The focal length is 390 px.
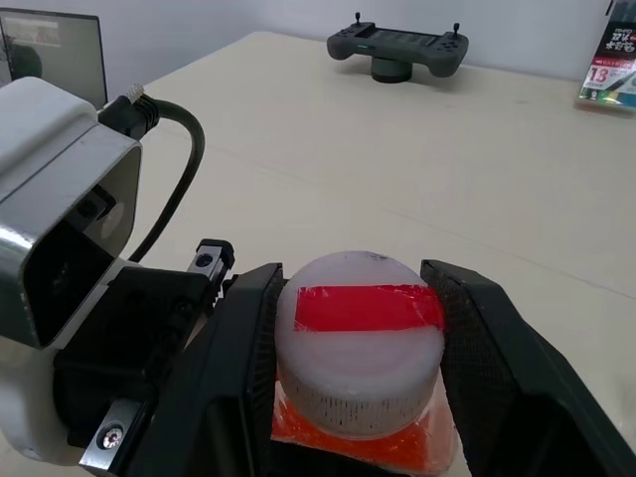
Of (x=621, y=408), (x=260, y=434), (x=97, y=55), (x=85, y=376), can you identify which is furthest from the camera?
(x=97, y=55)

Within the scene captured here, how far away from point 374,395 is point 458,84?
23.48 inches

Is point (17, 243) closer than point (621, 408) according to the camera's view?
Yes

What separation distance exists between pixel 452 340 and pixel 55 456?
4.69 inches

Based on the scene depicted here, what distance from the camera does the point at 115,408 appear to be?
106mm

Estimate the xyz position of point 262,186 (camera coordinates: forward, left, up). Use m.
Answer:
(0.421, 0.054, 0.057)

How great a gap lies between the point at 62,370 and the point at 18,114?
0.068 m

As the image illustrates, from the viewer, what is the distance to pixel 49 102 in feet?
0.295

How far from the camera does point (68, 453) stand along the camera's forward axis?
11.8cm

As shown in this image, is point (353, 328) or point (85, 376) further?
point (85, 376)

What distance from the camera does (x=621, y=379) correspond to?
24.1 cm

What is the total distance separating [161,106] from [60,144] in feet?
0.156

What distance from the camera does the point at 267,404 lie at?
0.227 feet

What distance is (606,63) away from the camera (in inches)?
18.29

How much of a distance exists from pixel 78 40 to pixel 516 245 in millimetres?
929

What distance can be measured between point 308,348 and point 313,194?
1.100ft

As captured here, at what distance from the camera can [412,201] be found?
386 millimetres

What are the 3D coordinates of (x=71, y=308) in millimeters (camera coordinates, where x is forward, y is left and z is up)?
(97, 60, -17)

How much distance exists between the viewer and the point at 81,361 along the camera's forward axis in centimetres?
10.7

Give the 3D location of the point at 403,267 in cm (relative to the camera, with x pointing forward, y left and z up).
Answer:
(8.7, -2.0, -0.6)

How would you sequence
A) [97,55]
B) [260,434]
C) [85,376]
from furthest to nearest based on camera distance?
[97,55] > [85,376] > [260,434]

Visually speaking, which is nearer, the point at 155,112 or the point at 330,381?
the point at 330,381

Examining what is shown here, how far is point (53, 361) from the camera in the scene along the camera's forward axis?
0.109 metres
